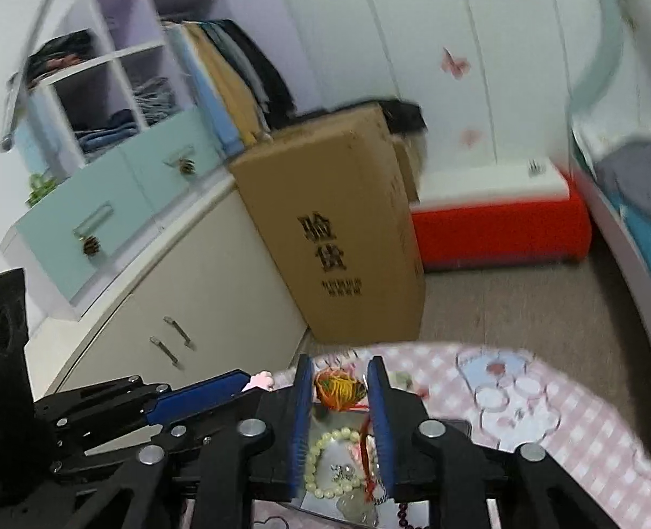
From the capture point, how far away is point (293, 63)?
1274 millimetres

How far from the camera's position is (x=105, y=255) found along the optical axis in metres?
0.722

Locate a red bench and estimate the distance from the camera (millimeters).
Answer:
(500, 228), 1187 millimeters

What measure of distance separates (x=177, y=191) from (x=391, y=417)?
1.030 m

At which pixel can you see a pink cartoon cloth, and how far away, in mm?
(580,449), 188 mm

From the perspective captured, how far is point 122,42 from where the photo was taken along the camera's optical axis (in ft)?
2.849

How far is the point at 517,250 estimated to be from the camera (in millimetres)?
1222

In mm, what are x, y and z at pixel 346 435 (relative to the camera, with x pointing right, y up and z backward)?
(19, -159, -282)

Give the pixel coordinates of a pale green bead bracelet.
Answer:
(333, 463)

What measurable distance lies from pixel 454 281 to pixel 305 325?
68.5 cm

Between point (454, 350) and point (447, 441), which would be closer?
point (447, 441)

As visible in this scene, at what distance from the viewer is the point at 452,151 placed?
140.8 centimetres

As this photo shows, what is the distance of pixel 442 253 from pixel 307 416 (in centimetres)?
136.7

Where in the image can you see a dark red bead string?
(411, 519)

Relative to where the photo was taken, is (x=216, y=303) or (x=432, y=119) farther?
(x=432, y=119)

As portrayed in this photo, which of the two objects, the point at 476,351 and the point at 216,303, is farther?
the point at 216,303

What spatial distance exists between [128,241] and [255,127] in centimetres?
62.3

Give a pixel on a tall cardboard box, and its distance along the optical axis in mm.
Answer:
(338, 234), 1025 mm

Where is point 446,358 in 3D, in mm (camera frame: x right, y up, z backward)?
(130, -100, -330)

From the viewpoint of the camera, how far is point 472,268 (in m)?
1.426

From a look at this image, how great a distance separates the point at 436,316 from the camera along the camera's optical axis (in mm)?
1297

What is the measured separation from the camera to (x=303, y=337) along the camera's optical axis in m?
1.363
